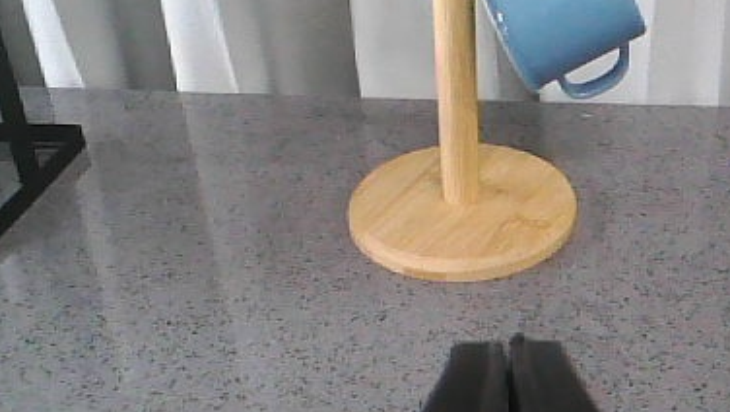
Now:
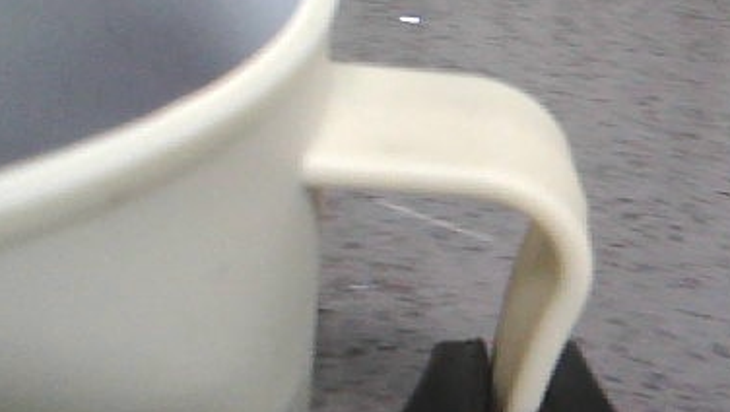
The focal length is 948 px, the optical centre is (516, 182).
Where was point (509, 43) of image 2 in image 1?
[613, 342]
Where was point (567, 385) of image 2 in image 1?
on the gripper
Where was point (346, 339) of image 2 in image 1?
out of view
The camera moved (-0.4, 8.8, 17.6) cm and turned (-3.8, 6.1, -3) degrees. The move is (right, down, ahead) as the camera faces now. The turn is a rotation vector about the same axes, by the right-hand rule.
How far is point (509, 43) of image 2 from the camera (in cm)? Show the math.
Match in image 1: (613, 342)
Lens distortion: small
Corrected for the turn = (613, 342) rotated by (3.8, -6.1, 3) degrees = (505, 279)
Disparity in y = 279 - 43 = 236 px
Pixels from centre = 279 - 182 = 97 px
Depth = (focal length * move down - pixels from centre * move ahead) / disparity = (948 * 8.8 - 97 * 17.6) / 236 = (8342.4 - 1707.2) / 236 = 6635.2 / 236 = 28.1 cm
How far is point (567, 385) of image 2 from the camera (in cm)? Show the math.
Match in image 1: it moves with the camera, so can't triangulate
Depth by eye ≈ 10.1 cm
